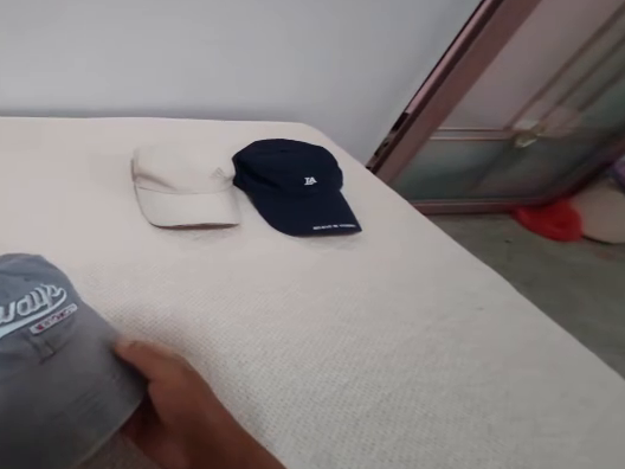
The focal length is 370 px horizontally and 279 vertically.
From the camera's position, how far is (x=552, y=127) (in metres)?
1.405

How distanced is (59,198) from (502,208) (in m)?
1.589

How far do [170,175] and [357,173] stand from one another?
1.291 feet

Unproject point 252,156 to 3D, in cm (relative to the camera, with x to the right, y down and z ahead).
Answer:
(-8.5, -17.0, 65.0)

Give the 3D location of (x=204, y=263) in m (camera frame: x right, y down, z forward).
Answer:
(-0.130, 0.056, 0.508)

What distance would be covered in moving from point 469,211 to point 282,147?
3.975ft

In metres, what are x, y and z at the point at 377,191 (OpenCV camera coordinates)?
(0.107, -0.105, 0.790)

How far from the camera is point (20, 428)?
220 millimetres

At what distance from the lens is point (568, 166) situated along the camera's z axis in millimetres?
1644

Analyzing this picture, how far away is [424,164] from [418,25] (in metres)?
0.680

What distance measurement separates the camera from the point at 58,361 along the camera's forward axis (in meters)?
0.252

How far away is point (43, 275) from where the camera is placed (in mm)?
292

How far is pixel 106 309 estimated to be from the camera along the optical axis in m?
0.403

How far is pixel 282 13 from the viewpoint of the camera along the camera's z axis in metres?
0.744

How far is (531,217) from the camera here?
1760 millimetres

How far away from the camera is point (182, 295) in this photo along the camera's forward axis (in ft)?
1.499

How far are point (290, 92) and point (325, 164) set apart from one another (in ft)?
1.467

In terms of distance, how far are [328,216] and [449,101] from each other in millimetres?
676
